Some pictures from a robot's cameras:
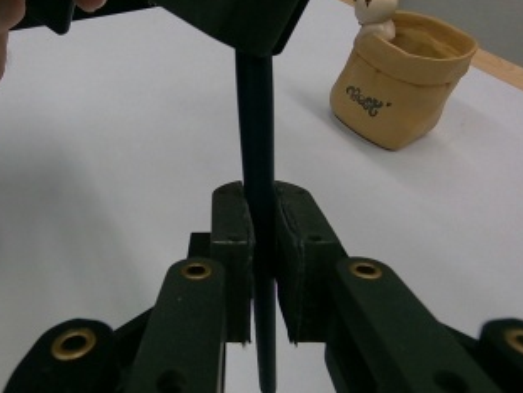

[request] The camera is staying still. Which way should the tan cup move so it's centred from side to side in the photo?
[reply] left
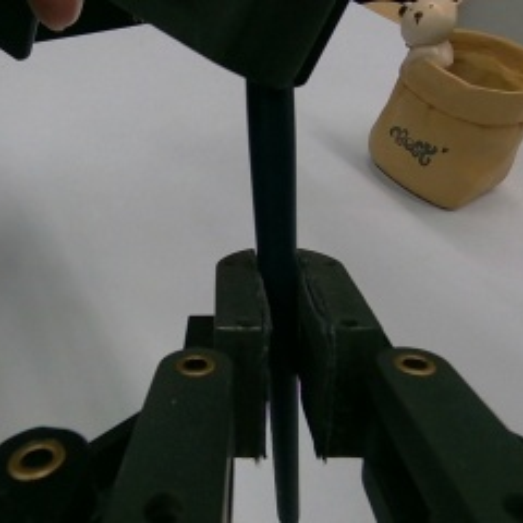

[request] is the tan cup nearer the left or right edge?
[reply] right
